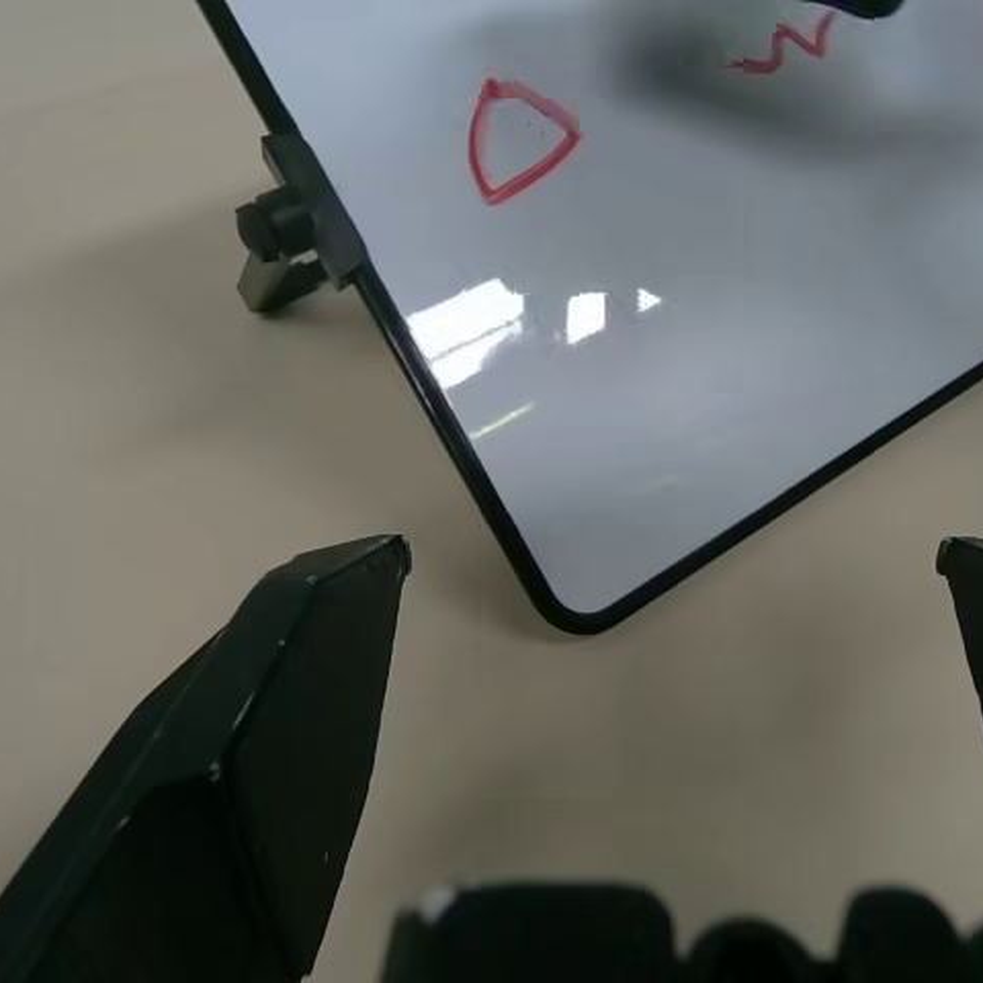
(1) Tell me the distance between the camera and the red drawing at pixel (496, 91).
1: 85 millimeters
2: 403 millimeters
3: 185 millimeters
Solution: 3
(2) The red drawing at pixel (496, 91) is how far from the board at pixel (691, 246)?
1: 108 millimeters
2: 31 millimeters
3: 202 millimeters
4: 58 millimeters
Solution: 4
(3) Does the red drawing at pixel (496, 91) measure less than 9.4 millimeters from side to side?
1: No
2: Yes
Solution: 1
